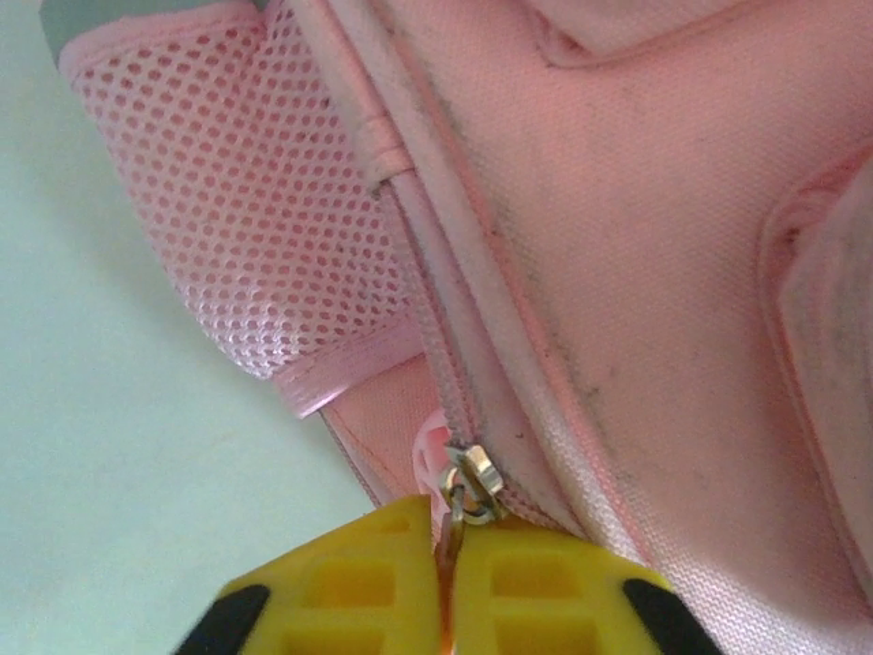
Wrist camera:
In this wrist-cam shot, is the bag at [595, 208] right of the fingers?
(a) Yes
(b) No
Answer:
a
Describe the move, relative to the hand, that would put the fingertips at the pink fabric at [277, 287].
(a) 36 mm right, 30 mm down, 38 mm forward
(b) 36 mm right, 30 mm up, 38 mm forward
(c) 36 mm left, 30 mm up, 38 mm forward
(d) 36 mm left, 30 mm down, 38 mm forward
Answer:
c
Robot, how far forward along the gripper's axis is the bag at [595, 208] from your fingertips?
Answer:
8 mm
The bag at [595, 208]: how far above or below the gripper axis, as the wrist camera sees it?
(a) 54 mm down
(b) 54 mm up
Answer:
b
